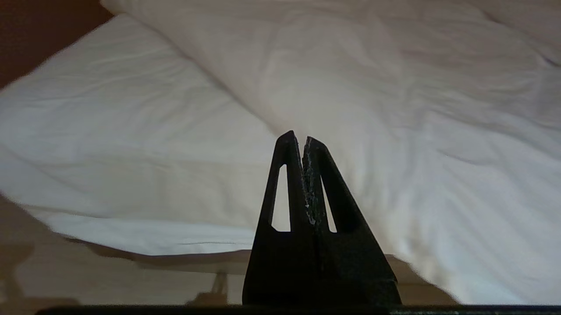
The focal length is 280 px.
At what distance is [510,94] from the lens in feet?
1.856

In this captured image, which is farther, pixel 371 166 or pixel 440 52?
pixel 440 52

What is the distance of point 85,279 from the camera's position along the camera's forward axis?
2.754 feet

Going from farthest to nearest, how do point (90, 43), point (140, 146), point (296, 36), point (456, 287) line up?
point (90, 43), point (296, 36), point (140, 146), point (456, 287)

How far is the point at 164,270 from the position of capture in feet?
2.828

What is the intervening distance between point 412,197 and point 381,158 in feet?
0.223

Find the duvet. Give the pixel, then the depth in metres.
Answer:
(394, 110), 0.475 metres

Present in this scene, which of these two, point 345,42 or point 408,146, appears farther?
point 345,42

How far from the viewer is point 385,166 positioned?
0.402 m

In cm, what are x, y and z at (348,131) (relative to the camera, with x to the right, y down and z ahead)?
(9.8, -4.0, 41.4)

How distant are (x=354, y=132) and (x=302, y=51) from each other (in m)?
0.204

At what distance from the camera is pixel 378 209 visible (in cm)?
39.9

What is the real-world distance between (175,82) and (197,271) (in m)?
0.582

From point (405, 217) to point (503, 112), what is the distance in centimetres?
31.5

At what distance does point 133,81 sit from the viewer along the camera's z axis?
0.572 meters

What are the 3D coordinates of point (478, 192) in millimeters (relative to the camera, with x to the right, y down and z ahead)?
(307, 52, 437)

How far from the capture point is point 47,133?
1.648 feet

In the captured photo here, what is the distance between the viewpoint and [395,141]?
41.8 centimetres
